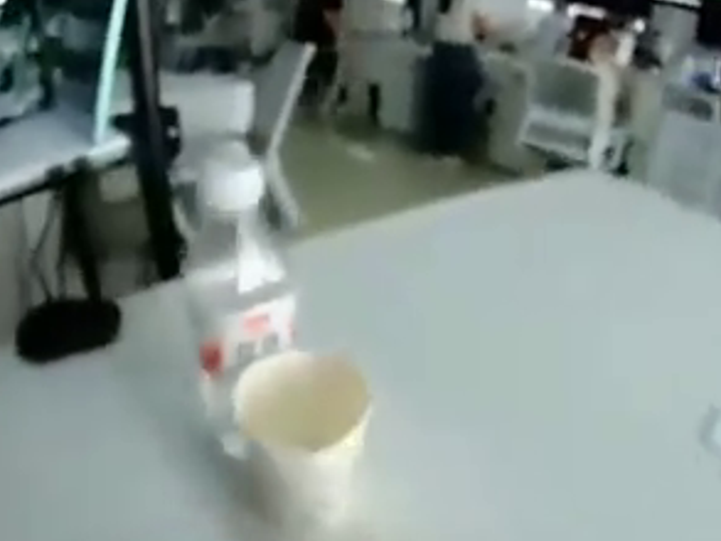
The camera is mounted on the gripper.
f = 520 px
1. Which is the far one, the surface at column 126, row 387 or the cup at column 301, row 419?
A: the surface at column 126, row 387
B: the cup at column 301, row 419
A
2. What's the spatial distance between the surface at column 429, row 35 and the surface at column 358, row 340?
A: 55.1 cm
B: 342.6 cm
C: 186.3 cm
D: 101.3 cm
B
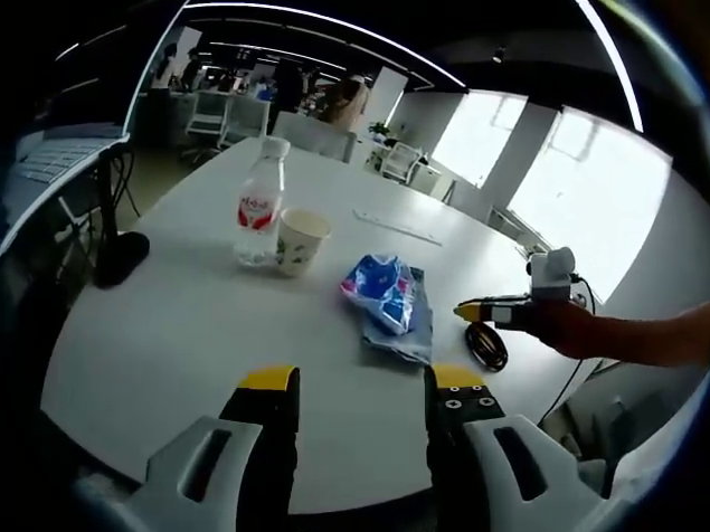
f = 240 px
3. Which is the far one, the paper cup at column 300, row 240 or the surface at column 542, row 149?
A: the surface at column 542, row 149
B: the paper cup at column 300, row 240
A
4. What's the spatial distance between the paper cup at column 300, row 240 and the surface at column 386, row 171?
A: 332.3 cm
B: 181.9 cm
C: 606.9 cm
A
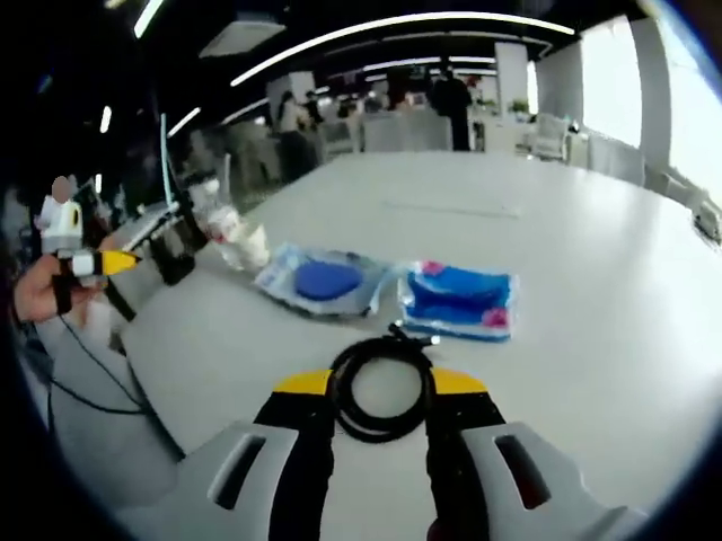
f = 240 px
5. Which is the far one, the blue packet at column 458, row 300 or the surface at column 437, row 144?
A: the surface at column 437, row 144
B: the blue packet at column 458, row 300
A
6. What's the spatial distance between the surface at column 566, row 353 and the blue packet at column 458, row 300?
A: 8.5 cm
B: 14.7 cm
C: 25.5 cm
B
